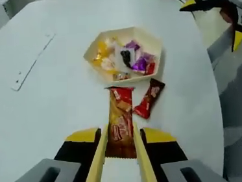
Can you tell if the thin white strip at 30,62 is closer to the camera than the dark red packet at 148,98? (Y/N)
N
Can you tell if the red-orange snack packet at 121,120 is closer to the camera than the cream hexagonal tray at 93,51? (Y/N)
Y
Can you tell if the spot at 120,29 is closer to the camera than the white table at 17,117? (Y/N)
N
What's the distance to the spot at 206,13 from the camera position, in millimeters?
roughly 1832 millimeters
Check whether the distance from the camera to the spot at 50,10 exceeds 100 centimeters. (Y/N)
N
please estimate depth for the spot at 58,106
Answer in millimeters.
roughly 318 millimeters
